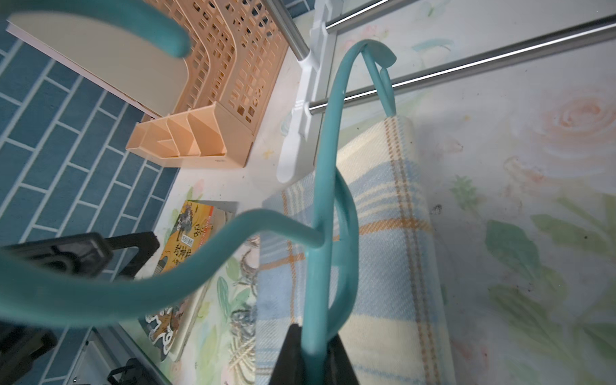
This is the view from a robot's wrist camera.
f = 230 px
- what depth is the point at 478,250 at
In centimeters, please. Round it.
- 21 cm
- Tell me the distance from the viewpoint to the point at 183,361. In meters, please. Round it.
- 0.34 m
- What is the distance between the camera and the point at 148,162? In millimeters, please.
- 578 mm
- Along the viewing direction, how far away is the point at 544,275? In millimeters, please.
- 183 mm
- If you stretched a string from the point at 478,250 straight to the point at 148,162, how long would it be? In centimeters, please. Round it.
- 68 cm
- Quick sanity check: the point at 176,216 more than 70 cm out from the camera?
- Nope
